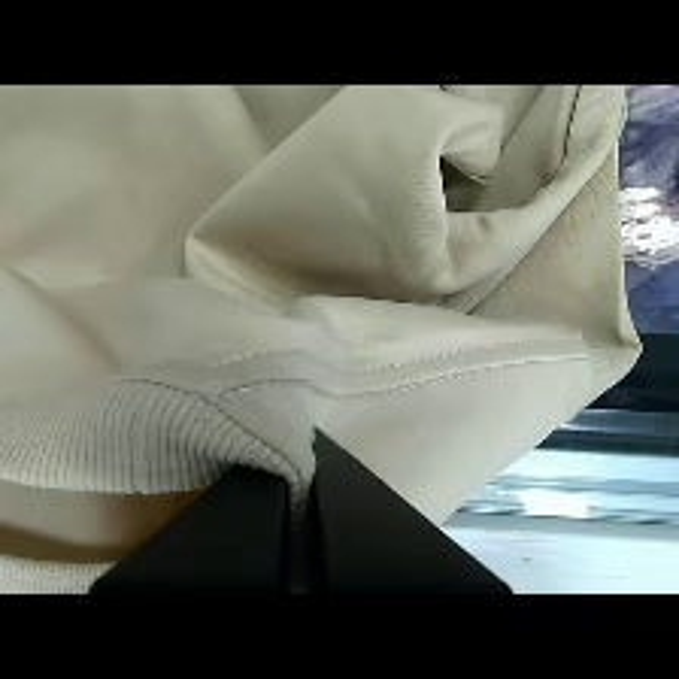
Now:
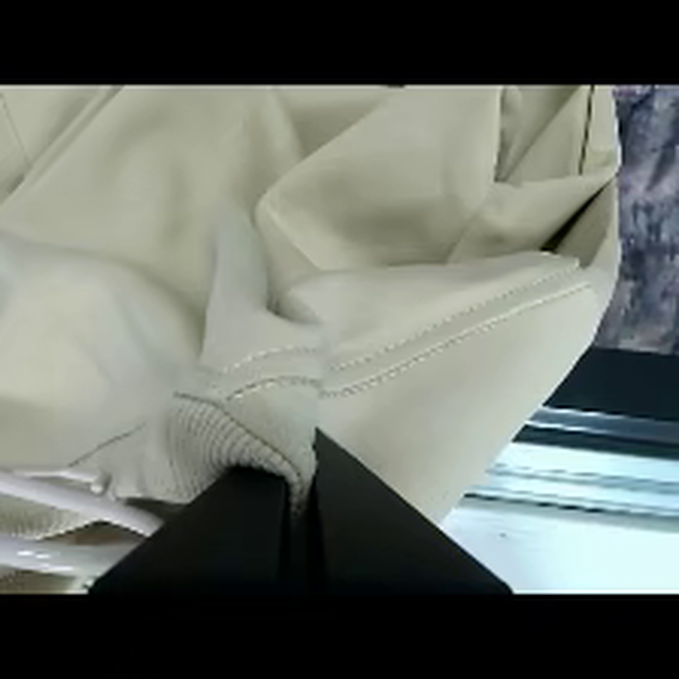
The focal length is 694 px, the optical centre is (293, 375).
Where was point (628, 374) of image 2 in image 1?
[673, 362]
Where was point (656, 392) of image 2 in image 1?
out of view
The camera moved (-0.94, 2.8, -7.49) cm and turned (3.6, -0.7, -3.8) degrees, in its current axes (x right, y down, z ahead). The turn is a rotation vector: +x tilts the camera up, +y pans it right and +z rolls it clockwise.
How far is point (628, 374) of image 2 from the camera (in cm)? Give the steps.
In image 1: (673, 362)
Lens distortion: small
Corrected for the turn = (673, 362) rotated by (-3.6, 0.7, 3.8) degrees = (683, 431)
Disparity in y = 431 - 374 = 57 px
Pixels from centre = 431 - 375 = 56 px
Depth = (focal length × move down - pixels from centre × move ahead) / disparity = (694 × 2.8 - 56 × (-7.49)) / 57 = (1943.2 - (-419.44)) / 57 = 2362.64 / 57 = 41.4 cm
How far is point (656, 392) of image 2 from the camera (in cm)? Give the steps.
In image 1: out of view, so can't triangulate
Estimated depth ≈ 41.5 cm
